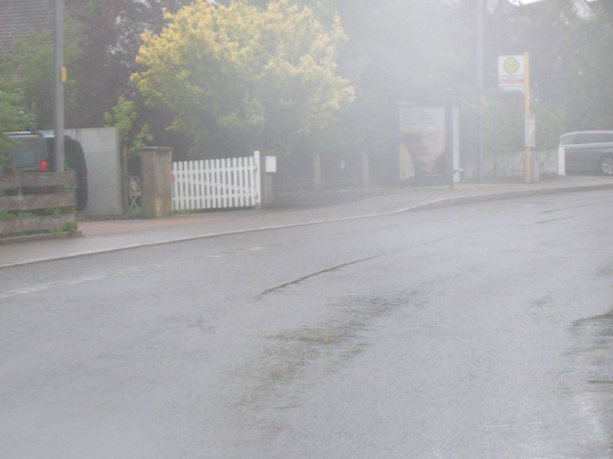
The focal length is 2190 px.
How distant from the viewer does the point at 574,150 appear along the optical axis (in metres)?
62.9

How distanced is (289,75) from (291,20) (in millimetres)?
1489

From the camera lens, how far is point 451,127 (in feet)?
170

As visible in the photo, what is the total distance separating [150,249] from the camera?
28.1 metres

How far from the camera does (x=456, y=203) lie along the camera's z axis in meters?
46.0

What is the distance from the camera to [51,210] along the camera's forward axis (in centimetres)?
3144

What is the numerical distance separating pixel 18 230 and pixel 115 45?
27.8 m

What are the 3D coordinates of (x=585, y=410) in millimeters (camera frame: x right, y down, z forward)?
(1574, 1017, 12501)

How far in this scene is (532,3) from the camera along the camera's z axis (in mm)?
63187

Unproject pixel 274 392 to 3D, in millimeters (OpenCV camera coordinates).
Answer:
(-193, 967, 13110)

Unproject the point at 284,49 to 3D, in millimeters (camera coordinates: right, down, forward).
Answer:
(-461, -3664, 44830)

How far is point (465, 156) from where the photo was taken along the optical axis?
51.8 meters

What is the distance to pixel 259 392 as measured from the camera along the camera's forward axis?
1307 centimetres

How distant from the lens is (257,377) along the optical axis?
14.0 meters

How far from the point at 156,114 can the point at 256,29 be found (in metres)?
11.8
